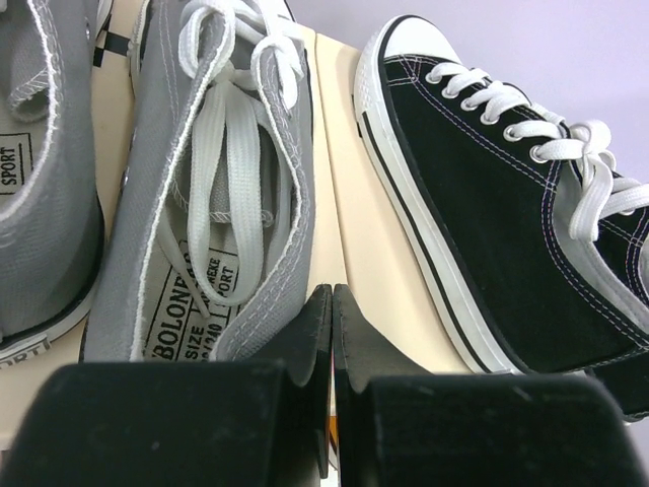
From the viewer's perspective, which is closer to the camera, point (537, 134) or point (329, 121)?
point (537, 134)

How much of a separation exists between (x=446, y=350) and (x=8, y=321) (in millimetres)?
181

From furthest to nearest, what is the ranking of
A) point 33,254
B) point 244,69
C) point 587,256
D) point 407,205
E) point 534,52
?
1. point 534,52
2. point 407,205
3. point 587,256
4. point 244,69
5. point 33,254

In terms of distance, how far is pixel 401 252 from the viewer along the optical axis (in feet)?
0.730

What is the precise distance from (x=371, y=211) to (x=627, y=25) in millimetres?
382

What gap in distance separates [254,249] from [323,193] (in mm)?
92

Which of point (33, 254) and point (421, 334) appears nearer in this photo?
point (33, 254)

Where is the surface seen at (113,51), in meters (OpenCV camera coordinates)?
(-0.104, -0.093, 0.188)

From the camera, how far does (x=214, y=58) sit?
106mm

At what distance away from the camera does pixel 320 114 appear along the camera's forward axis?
24.3 cm

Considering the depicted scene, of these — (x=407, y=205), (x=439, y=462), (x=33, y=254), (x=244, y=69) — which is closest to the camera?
(x=439, y=462)

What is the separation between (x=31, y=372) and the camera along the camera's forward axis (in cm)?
11.9

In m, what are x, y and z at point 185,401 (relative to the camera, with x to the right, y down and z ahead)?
(-0.012, 0.013, 0.032)

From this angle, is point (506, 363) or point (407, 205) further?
point (407, 205)

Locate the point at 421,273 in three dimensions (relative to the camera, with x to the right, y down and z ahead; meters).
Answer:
(0.051, 0.016, 0.222)

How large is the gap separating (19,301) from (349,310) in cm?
8.0

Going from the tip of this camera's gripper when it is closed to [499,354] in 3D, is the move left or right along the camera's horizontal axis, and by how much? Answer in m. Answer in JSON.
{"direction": "right", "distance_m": 0.079}

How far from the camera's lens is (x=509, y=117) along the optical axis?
20.4cm

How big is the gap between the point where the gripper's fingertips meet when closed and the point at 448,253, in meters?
0.083

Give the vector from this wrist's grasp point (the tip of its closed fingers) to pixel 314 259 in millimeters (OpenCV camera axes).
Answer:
(-8, -12, 43)

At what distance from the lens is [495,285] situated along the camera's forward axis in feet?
0.620

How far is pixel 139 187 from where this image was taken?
4.27 inches

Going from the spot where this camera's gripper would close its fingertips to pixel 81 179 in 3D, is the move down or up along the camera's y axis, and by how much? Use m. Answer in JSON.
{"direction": "up", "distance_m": 0.036}

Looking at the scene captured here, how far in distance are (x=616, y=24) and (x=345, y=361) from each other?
491 mm

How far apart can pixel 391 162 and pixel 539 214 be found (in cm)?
8.4

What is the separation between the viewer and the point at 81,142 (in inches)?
4.11

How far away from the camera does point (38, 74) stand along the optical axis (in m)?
0.118
